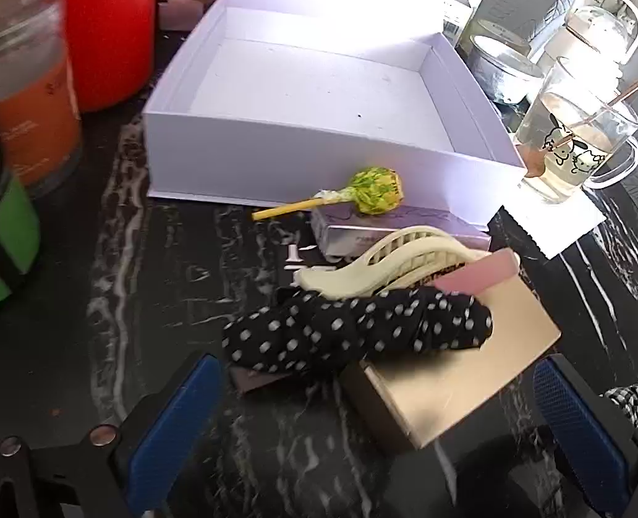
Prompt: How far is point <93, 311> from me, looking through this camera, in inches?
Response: Approx. 6.4in.

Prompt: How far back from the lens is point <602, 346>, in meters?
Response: Approx. 0.206m.

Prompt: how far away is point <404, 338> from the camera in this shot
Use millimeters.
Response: Approx. 125mm.

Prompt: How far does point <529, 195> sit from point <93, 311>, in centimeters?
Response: Approx. 31.8cm.

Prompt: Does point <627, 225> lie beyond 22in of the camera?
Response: No.

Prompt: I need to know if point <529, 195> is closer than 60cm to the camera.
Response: Yes.

